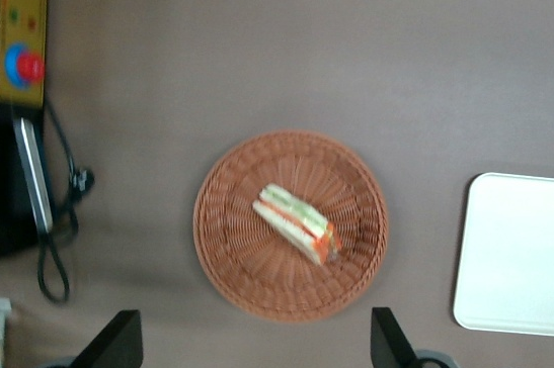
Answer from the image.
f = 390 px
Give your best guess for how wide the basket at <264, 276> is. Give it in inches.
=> About 11.5 inches across.
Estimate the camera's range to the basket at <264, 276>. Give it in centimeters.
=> It's about 63.8 centimeters away.
